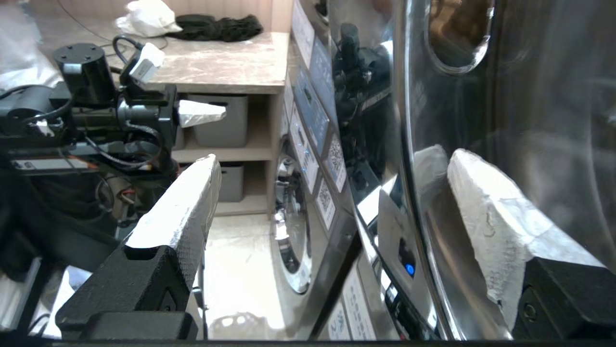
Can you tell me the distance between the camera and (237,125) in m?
1.38

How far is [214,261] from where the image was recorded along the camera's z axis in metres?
1.54

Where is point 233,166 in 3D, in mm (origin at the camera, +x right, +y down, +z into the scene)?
(-368, -35, 1505)

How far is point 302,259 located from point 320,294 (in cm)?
12.1

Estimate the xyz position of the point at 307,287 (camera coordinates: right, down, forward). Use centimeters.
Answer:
(-0.8, 34.4, 95.2)

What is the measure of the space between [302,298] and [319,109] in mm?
650

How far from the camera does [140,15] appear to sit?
1.26m

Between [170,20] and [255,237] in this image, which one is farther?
[255,237]

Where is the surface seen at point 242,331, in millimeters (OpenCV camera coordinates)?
(-292, 684, 1359)

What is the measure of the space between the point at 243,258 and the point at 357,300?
1.14 meters

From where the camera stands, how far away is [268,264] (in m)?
1.56

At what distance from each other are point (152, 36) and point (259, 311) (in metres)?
1.29

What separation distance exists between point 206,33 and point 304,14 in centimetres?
76.5

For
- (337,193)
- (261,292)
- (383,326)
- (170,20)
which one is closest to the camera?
(383,326)

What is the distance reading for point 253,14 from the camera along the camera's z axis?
140.6 cm

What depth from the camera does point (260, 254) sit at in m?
1.59

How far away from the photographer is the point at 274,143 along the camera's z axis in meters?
1.39

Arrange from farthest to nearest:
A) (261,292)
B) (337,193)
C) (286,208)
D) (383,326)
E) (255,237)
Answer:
(255,237) → (261,292) → (286,208) → (337,193) → (383,326)

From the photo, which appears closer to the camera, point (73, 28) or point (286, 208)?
point (286, 208)

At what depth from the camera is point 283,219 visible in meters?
1.17

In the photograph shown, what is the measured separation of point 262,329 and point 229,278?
0.929 ft

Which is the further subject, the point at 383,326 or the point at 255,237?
the point at 255,237

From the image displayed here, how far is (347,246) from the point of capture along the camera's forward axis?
667mm
